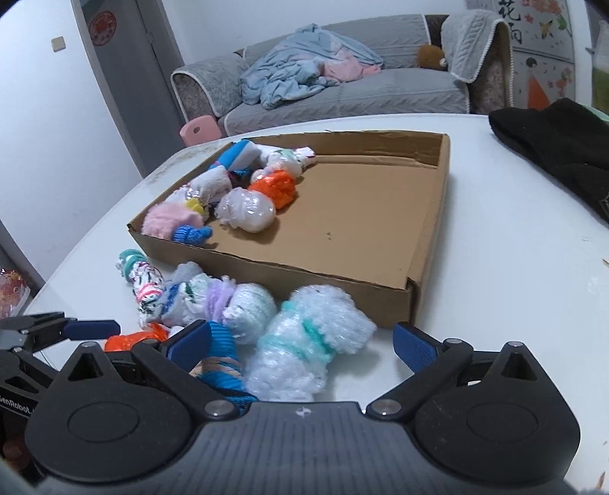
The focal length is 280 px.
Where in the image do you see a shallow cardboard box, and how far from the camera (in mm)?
[430, 236], 149 mm

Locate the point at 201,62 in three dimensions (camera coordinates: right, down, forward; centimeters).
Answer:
(-55.8, -108.5, 121.1)

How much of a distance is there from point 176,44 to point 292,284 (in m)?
2.296

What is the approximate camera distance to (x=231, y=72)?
52.41 inches

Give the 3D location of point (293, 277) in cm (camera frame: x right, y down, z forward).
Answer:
(-0.6, 1.2, 18.1)

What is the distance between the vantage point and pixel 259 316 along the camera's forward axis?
17.7 cm

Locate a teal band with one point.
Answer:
(310, 333)

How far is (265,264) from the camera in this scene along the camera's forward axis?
188 mm

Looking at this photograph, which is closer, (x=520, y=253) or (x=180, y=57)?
(x=520, y=253)

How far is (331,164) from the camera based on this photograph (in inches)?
14.33

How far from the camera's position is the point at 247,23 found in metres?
1.378

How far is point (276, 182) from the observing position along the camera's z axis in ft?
0.999

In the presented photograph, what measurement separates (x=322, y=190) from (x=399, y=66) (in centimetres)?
146.6

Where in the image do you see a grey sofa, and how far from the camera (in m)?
[342,91], 1.103 m

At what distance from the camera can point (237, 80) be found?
1.374m

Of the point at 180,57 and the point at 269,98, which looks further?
the point at 180,57

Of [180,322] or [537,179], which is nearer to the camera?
[180,322]

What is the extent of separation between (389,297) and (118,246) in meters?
0.417

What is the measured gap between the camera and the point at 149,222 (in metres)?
0.270

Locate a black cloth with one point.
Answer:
(563, 144)

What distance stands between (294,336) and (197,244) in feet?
0.656
